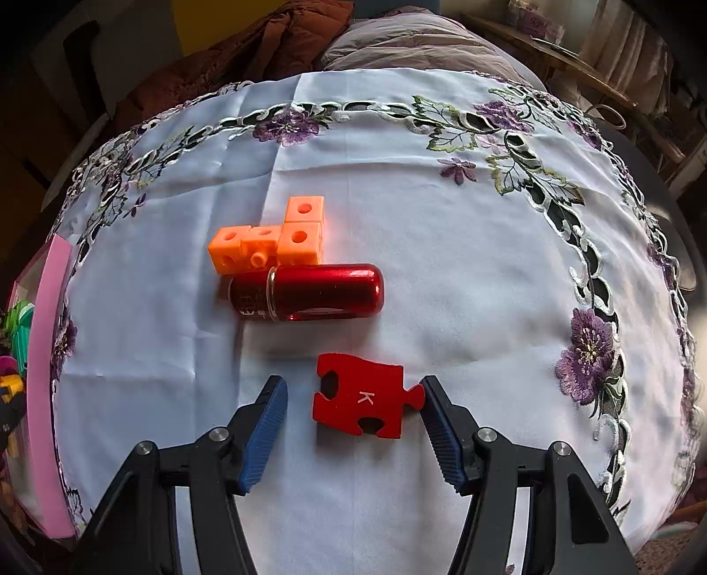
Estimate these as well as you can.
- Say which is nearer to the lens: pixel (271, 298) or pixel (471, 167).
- Pixel (271, 298)
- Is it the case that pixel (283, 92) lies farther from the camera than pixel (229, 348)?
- Yes
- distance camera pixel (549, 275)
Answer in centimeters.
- About 13.4 centimeters
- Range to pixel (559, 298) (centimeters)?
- About 12.8 centimeters
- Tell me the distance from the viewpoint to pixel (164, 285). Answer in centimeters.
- About 14.5 centimeters
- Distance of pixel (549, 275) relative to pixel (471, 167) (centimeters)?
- About 9.4 centimeters
